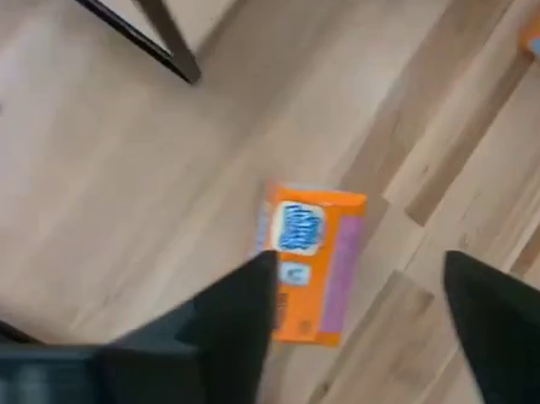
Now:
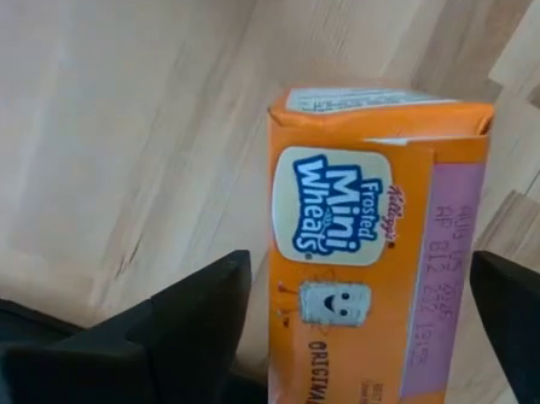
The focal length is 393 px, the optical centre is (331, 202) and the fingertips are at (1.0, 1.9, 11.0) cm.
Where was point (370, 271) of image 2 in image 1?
[311, 258]
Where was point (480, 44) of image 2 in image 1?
[377, 179]
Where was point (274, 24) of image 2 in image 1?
[259, 148]
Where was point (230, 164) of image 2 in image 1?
[208, 230]
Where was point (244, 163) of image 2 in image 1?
[219, 229]
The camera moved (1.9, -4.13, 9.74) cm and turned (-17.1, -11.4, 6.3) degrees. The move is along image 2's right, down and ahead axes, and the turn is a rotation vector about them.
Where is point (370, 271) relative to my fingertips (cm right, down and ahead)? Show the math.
Match in image 1: (311, 258)
Lens distortion: small
With the camera's turn undone = (311, 258) rotated by (17.1, 11.4, -6.3) degrees = (390, 137)
Parallax in y = 137 - 271 = -134 px
Pixels from centre = 137 - 202 = -65 px
Depth = (focal length * move down - pixels from centre * move ahead) / parallax = (393 * (-4.13) - (-65) * 9.74) / (-134) = (-1623.09 - (-633.1)) / (-134) = -989.99 / (-134) = 7.4 cm
Right of the camera = (x - centre x) * depth / focal length = (370 - 331) * 7.4 / 393 = 0.7 cm
Down from the camera = (y - centre y) * depth / focal length = (271 - 202) * 7.4 / 393 = 1.3 cm
From the fingertips = (right, down, depth) - fingertips = (0.7, 1.3, 7.4) - (1.0, 1.9, 11.0) = (-0.3, -0.6, -3.6) cm
Would closing now pinch that exact spot? maybe
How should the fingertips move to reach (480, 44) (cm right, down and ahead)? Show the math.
Match in image 1: (377, 179)
Lens distortion: small, but the shift is too small to rely on once the turn is undone
Depth ~ 18.1 cm
Right of the camera = (x - centre x) * depth / focal length = (480 - 331) * 18.1 / 393 = 6.9 cm
Down from the camera = (y - centre y) * depth / focal length = (44 - 202) * 18.1 / 393 = -7.3 cm
From the fingertips = (right, down, depth) - fingertips = (6.9, -7.3, 18.1) - (1.0, 1.9, 11.0) = (5.9, -9.2, 7.1) cm
Would closing now pinch that exact spot? no
